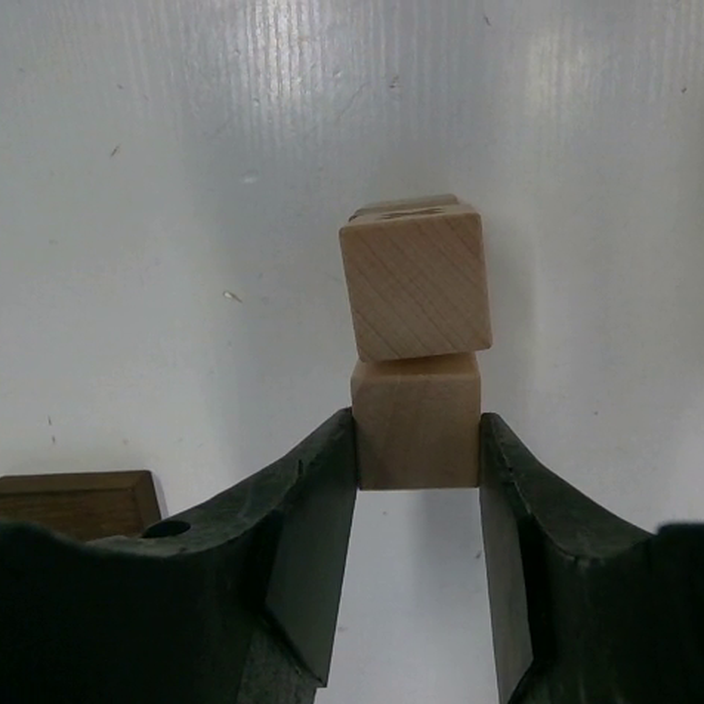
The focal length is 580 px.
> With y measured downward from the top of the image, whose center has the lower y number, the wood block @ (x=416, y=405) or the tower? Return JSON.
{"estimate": "the tower"}
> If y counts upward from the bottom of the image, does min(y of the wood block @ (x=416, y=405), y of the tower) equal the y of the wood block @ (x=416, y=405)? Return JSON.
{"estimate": "yes"}
